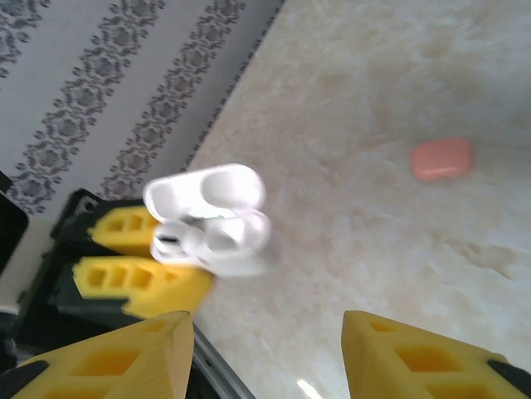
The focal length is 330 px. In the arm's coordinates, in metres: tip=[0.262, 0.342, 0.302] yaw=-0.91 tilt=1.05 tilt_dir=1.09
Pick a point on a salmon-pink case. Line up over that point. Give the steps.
Salmon-pink case: pixel (442, 158)
Spot straight below the gripper: (445, 350)
Gap right in the picture ≈ 0.043 m
Gap up in the picture ≈ 0.188 m
Picture right, in the arm's axes = (cos(yaw), sin(yaw)) = (cos(-0.91), sin(-0.91)) = (0.614, -0.790)
Picture up, in the arm's axes = (-sin(yaw), cos(yaw)) = (0.790, 0.614)
Move = gap right × picture right + gap up × picture up = 0.043 × (0.614, -0.790) + 0.188 × (0.790, 0.614) = (0.175, 0.081) m
Goal = tip + move = (0.262, 0.342) + (0.175, 0.081) = (0.437, 0.423) m
Length of the move = √(0.175² + 0.081²) = 0.193 m
Lined up already (within 0.02 m)? 0.193 ≥ 0.02, so no
